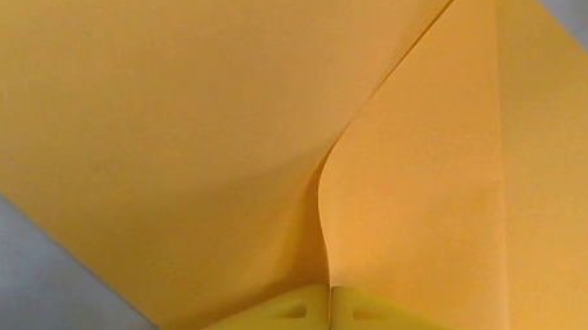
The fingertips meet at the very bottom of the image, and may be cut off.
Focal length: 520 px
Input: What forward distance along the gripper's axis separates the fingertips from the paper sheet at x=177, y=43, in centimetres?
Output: 1.5
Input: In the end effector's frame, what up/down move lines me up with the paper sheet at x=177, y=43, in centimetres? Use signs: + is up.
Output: 4.6
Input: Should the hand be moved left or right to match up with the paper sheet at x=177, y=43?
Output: left
